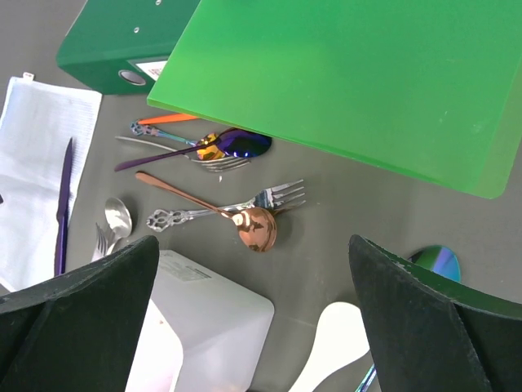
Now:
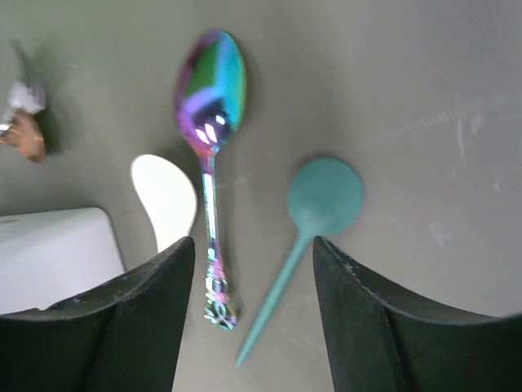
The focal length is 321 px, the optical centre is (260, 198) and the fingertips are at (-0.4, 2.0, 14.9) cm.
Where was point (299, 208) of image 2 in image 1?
out of view
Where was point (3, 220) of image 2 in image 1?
[199, 269]
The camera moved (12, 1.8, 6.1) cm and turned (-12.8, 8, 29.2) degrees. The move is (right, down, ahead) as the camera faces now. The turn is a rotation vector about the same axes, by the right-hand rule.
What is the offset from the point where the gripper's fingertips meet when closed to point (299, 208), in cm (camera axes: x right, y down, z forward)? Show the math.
Same point in image 1: out of view, so can't triangulate
Depth by eye ~ 19.3 cm
Right of the camera = (x - centre x) * depth / focal length = (299 - 260) * 19.3 / 321 = 2.3 cm
Down from the camera = (y - centre y) * depth / focal length = (208 - 198) * 19.3 / 321 = 0.6 cm
From the fingertips = (right, down, depth) - fingertips = (2.3, 0.6, 19.3) - (-0.4, 2.0, 14.9) = (2.7, -1.4, 4.4) cm
If I closed now, would that point be between the fingertips? no
